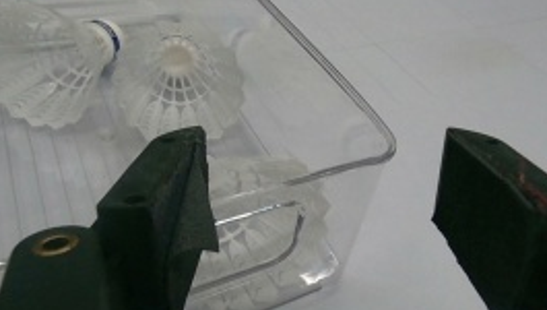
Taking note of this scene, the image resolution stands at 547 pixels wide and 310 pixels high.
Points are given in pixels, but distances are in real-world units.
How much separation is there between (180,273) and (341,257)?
0.328 ft

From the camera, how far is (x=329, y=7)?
40.1 centimetres

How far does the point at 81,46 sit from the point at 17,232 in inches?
4.08

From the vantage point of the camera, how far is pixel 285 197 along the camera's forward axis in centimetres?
13.2

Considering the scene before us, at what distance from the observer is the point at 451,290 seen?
195mm

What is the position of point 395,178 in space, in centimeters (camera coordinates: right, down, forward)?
(6.8, 1.3, 24.7)

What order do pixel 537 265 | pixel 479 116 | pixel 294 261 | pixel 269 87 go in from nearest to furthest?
pixel 537 265 < pixel 294 261 < pixel 269 87 < pixel 479 116

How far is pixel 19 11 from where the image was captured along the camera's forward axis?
9.22 inches

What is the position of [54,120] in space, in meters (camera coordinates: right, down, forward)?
(-0.116, -0.018, 0.248)

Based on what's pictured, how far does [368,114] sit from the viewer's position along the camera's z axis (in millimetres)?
156

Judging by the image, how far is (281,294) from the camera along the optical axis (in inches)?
6.77

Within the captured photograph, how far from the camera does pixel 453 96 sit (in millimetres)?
319

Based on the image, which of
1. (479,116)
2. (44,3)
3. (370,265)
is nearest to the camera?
(370,265)

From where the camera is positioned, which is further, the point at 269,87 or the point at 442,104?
the point at 442,104

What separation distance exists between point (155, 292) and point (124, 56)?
0.239 meters

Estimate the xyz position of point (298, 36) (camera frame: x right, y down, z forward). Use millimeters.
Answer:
(11, -50, 193)

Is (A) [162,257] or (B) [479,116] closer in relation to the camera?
(A) [162,257]

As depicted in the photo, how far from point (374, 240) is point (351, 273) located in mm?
24

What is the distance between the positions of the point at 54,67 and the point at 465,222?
236mm

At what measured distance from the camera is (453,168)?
0.100 meters

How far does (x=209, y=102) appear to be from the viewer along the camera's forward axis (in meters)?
0.258

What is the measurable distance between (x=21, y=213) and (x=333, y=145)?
14.1cm

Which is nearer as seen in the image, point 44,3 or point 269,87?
point 269,87
